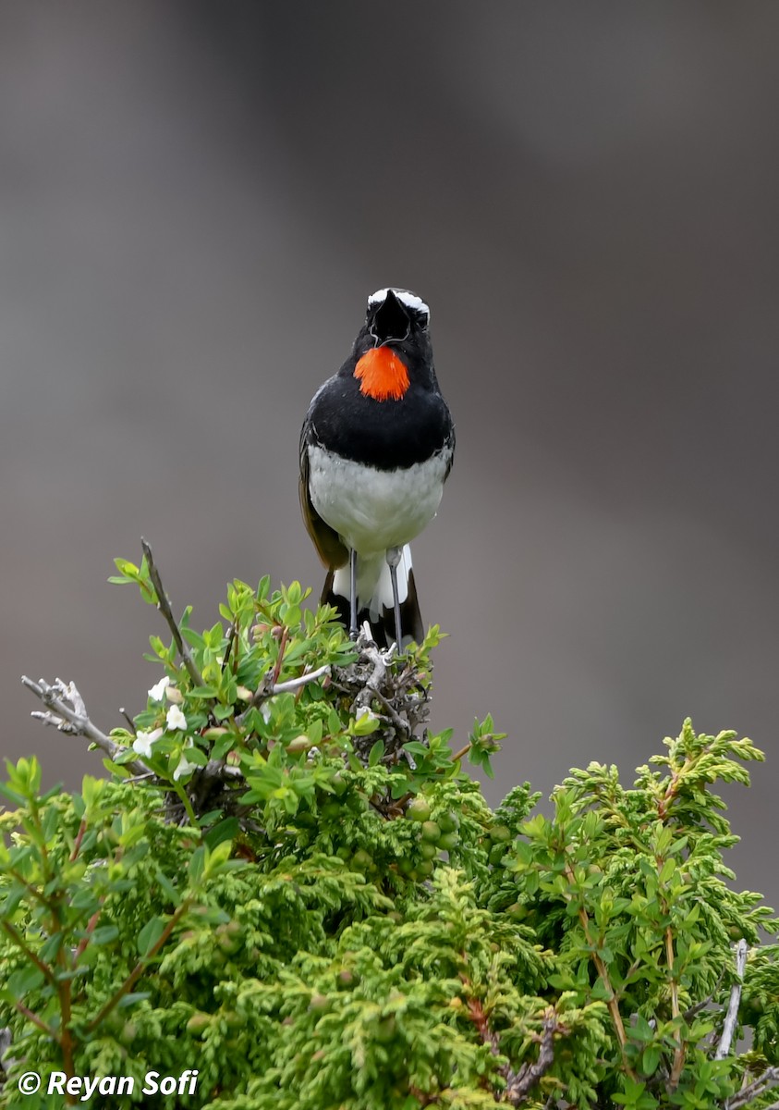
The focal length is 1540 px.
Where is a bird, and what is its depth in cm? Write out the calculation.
Pixel: (376, 466)
Edge pixels: (376, 643), (390, 287)
Size in the image = sqrt((390 - 376)**2 + (643 - 287)**2) = 356 px
Actual size ~ 13.5 cm
Depth = focal length * actual size / size in the image = 1540 * 13.5 / 356 = 58.4 cm
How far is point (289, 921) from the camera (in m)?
0.379
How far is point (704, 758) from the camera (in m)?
0.429
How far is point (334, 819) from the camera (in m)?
0.397
